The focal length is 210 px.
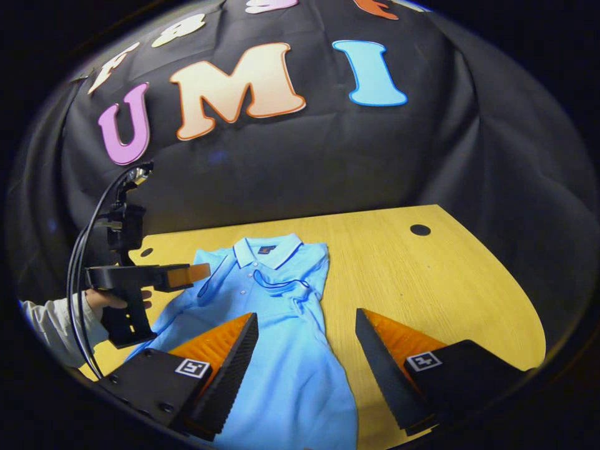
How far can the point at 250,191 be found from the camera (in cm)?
53.8

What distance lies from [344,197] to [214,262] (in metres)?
0.397

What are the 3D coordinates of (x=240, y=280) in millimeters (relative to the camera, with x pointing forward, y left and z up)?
(377, 122, -128)

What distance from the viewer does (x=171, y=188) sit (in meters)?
0.518

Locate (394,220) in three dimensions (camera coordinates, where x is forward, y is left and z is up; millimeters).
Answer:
(490, -250, 13)

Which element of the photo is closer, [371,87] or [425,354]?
[425,354]

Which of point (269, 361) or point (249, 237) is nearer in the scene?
point (269, 361)

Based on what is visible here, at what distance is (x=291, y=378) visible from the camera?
17.8 centimetres

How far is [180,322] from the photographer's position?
27.0 centimetres

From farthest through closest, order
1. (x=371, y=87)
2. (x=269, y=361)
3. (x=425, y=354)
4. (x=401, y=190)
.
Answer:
(x=401, y=190), (x=371, y=87), (x=269, y=361), (x=425, y=354)

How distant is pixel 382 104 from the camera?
0.394 meters

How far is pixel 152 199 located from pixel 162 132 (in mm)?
241

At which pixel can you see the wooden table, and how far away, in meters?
(435, 281), 0.280 meters

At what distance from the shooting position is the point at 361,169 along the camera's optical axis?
0.501 m

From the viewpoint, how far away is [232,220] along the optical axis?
1.951ft

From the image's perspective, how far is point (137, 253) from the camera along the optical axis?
51.9 centimetres

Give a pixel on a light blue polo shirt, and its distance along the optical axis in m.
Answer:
(272, 331), 0.253 m

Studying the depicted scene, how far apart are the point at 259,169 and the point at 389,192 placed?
0.381 meters

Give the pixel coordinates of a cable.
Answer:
[76,292]

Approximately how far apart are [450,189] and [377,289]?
52.1cm
